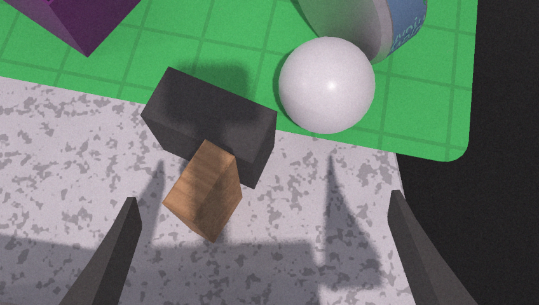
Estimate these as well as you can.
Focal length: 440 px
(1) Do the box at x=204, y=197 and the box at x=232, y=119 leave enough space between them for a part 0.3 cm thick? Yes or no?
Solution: Yes.
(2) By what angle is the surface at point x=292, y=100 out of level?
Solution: 65°.
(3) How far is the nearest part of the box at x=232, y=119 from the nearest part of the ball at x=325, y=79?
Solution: 1.3 cm.
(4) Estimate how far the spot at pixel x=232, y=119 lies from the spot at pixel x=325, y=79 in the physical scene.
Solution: 5.4 cm.
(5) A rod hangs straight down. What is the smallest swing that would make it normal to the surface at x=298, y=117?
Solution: 83°.
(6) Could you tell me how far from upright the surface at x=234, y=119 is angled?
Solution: 90°.
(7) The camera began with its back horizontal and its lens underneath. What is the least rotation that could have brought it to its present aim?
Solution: 18°.
